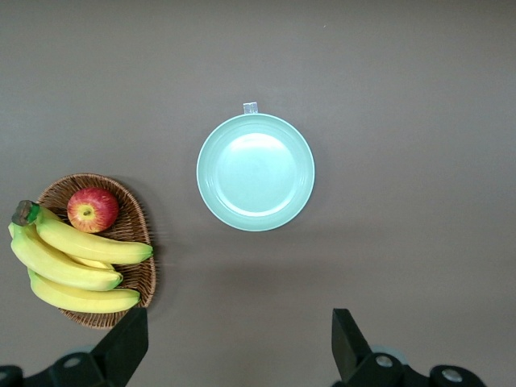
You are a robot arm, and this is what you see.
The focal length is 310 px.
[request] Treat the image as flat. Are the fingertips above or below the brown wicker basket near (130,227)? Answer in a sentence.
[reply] The fingertips appear below the brown wicker basket near (130,227) in the image.
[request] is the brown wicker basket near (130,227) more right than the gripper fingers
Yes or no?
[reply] No
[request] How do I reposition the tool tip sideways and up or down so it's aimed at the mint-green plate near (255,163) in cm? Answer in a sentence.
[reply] To line the gripper up with the mint-green plate, it should move 0.0 cm right and 8.7 cm up.
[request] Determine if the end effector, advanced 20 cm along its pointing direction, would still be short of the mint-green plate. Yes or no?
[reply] Yes
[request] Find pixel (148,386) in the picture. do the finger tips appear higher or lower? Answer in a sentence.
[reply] The finger tips are higher in the picture.
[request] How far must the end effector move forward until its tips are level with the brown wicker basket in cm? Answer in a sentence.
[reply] The forward distance from the fingertips along the gripper's axis to the brown wicker basket is 38.6 cm.
